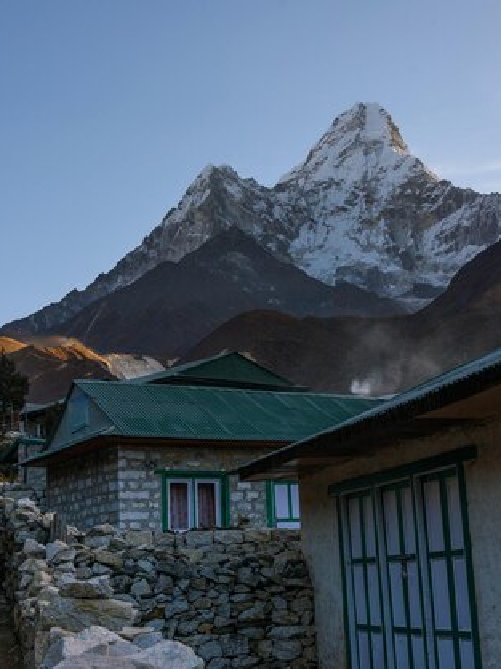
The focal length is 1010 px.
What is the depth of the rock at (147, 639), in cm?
977.3
